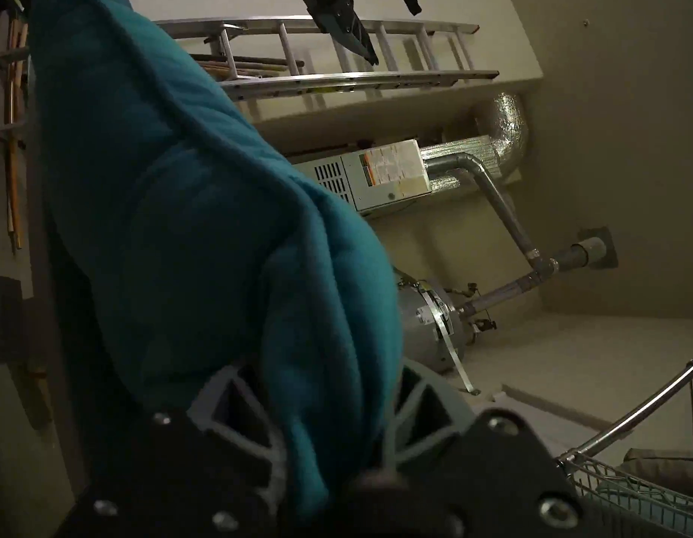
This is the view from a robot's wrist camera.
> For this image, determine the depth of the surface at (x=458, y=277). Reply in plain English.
From where the picture was taken, the surface at (x=458, y=277) is about 2.91 metres away.
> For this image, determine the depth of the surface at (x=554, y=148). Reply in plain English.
From where the picture was taken, the surface at (x=554, y=148) is about 2.51 metres away.
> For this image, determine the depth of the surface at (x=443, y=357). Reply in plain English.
From where the picture was taken, the surface at (x=443, y=357) is about 2.29 metres away.
